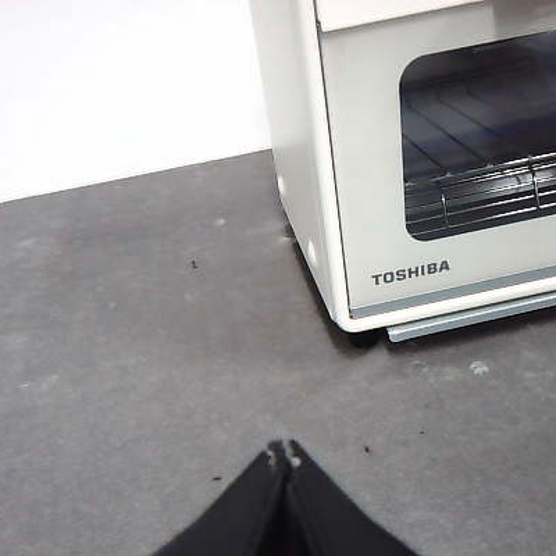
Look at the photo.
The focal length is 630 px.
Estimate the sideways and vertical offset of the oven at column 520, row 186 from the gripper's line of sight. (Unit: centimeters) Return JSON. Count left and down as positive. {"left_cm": -11.6, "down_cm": -3.0}
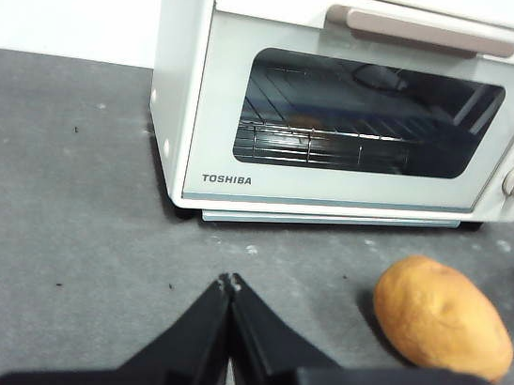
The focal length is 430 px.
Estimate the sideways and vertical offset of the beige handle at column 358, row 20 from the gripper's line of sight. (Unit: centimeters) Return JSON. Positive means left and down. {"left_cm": -7.6, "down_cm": -8.3}
